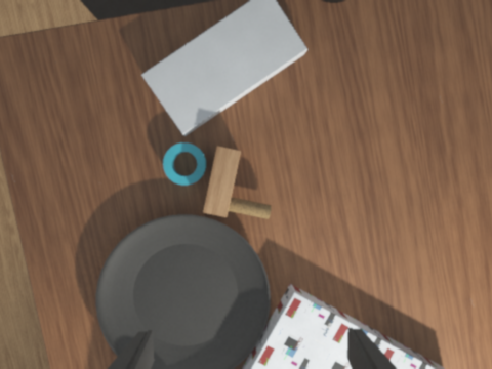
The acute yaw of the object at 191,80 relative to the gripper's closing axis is 34°.
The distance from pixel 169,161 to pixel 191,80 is 0.104 m.
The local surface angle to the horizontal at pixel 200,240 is 18°.
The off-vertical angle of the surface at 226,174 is 90°.
